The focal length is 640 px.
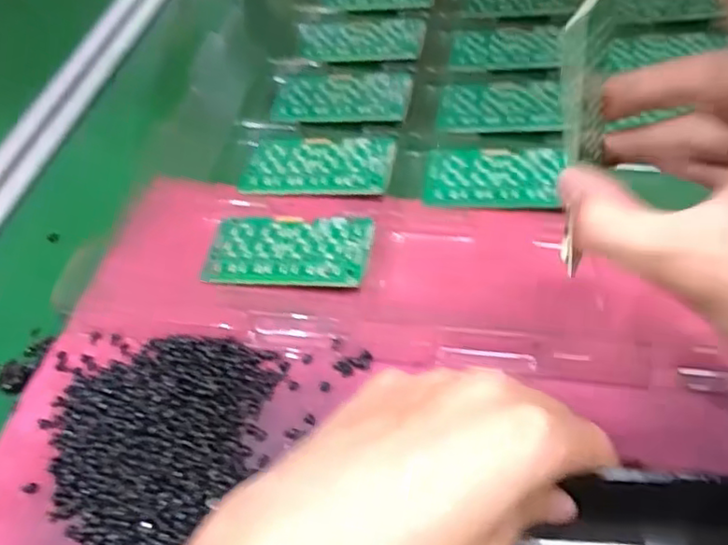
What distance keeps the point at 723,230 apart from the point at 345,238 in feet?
0.740

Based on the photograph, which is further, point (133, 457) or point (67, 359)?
point (67, 359)

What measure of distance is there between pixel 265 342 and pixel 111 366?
8.0cm

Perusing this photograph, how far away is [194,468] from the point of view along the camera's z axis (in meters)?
0.300

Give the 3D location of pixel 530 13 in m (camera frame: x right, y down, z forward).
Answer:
(0.129, -0.201, 0.491)

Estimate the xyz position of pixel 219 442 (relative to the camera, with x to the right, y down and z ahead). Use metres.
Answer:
(-0.067, 0.080, 0.309)

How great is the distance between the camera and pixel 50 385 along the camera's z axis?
34.4 centimetres

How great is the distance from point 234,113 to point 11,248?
161mm

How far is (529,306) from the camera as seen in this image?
1.100ft

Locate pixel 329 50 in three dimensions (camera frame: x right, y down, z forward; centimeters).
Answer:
(-2.5, -16.7, 49.3)

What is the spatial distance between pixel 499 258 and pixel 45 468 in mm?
249

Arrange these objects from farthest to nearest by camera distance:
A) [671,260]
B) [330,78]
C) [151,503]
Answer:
[330,78], [151,503], [671,260]

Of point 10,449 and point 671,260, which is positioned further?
point 10,449

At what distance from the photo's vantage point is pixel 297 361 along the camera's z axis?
337 mm

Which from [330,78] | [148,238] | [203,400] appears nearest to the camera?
[203,400]

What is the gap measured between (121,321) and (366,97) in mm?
216

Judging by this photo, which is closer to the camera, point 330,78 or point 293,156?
point 293,156

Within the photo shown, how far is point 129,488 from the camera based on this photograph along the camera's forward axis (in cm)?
29.4

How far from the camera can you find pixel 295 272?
14.18 inches

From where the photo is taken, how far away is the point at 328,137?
1.401 feet

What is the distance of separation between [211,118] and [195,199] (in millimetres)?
77

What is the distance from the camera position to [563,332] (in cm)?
32.3

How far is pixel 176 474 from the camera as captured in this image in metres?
0.297
